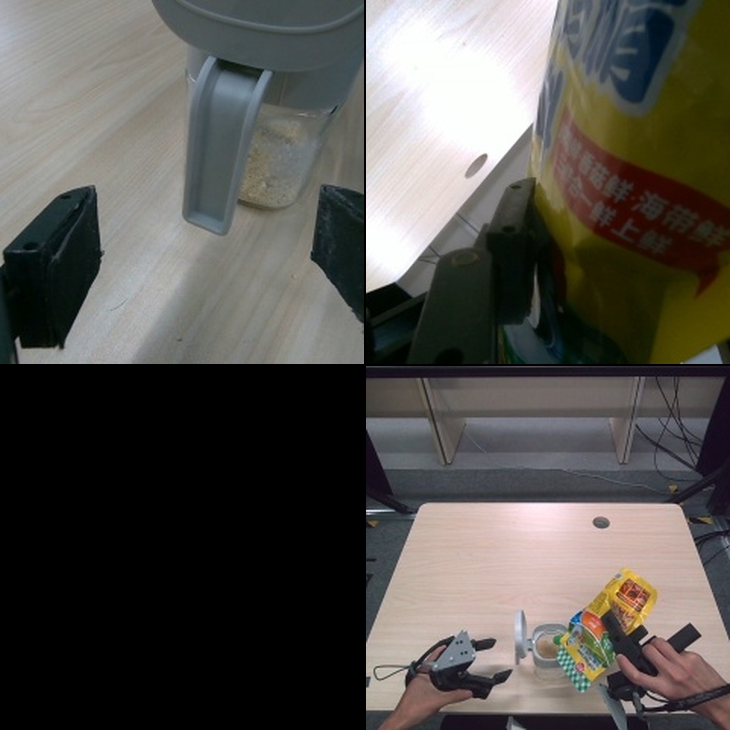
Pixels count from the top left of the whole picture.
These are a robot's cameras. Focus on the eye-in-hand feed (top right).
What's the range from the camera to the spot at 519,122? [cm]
59.3 centimeters
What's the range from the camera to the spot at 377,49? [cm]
22.3 centimeters
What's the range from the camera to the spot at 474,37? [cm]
30.1 centimeters
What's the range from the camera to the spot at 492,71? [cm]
37.5 centimeters
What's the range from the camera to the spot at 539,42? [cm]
42.0 centimeters
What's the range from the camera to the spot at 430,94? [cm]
31.0 centimeters
